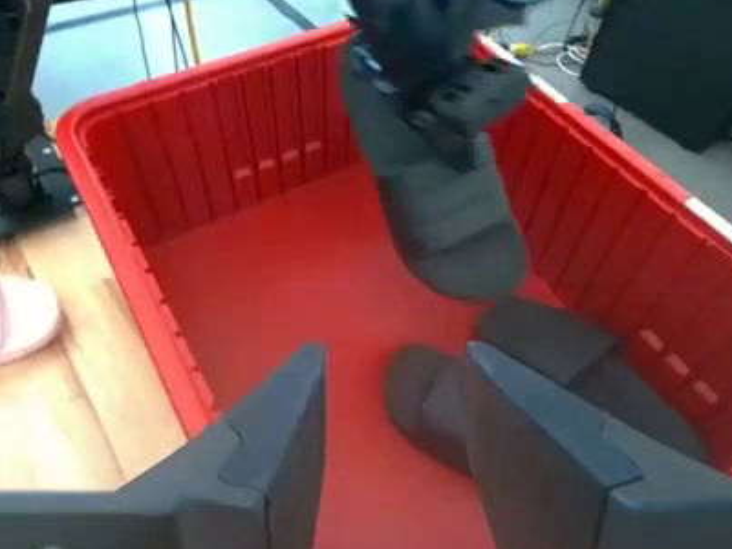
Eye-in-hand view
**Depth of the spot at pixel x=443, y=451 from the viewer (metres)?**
0.545

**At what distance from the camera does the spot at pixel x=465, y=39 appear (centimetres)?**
39.0

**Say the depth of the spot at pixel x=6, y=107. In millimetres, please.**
578

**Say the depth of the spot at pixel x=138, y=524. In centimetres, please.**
3.4

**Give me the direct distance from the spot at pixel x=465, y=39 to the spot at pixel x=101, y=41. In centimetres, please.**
252.7

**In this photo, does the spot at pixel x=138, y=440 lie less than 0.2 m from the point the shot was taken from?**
no

